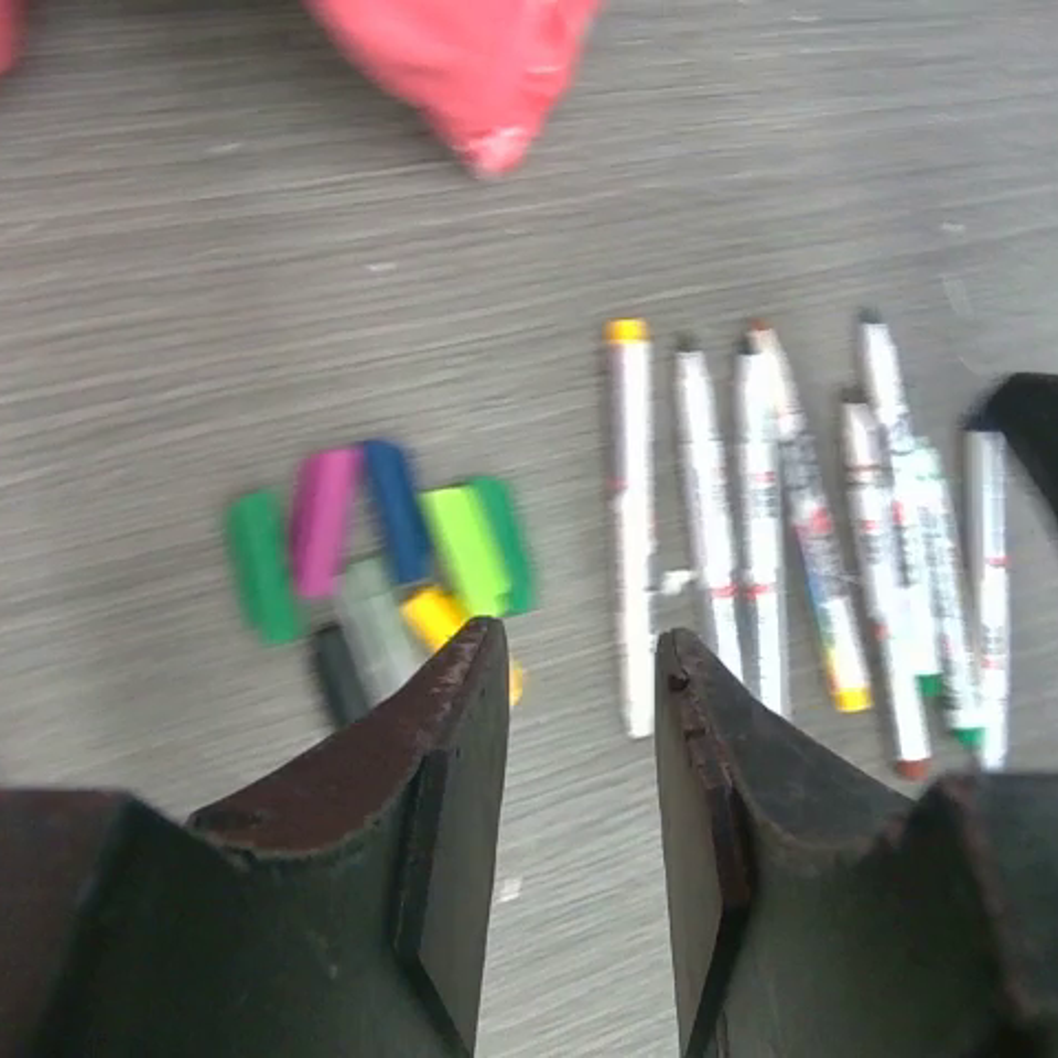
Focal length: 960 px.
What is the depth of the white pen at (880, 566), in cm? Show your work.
Physical size ≈ 12.8 cm
Endpoints: (856, 403), (913, 780)
Apparent size = √((913 - 856)² + (780 - 403)²) = 381 px
Depth = focal length · physical size / apparent size = 960 · 12.8 / 381 = 32.3 cm
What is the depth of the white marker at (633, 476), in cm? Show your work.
Physical size ≈ 12.8 cm
Endpoints: (628, 320), (643, 736)
Apparent size = √((643 - 628)² + (736 - 320)²) = 416 px
Depth = focal length · physical size / apparent size = 960 · 12.8 / 416 = 29.5 cm
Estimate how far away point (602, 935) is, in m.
0.289
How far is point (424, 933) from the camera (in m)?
0.075
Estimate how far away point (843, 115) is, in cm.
33.4
